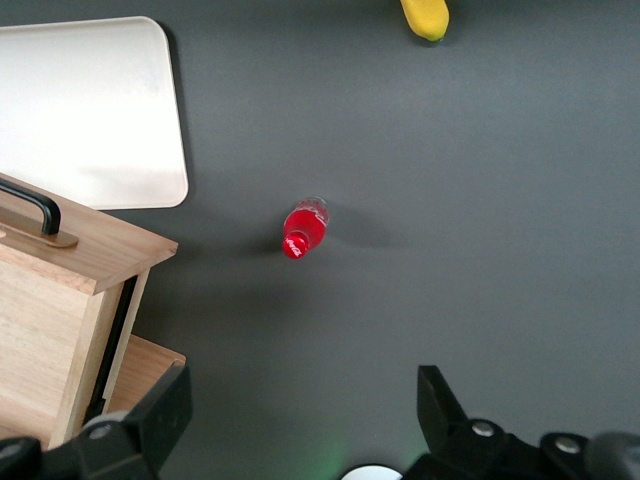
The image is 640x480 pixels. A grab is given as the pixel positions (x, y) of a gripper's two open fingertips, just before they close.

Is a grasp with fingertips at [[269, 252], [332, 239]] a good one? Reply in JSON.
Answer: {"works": true}

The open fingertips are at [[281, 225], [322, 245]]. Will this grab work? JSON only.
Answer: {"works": true}

